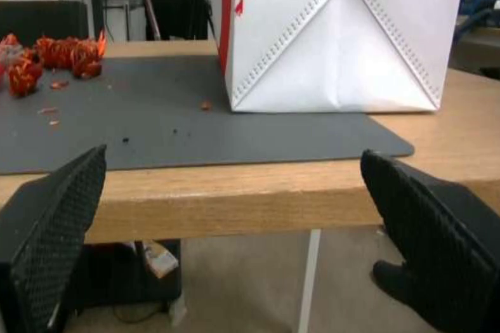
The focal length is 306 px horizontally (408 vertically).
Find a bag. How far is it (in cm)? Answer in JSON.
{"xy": [344, 9], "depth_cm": 26.7}
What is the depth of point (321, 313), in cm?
112.5
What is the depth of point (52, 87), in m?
0.379
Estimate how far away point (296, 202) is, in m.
0.174
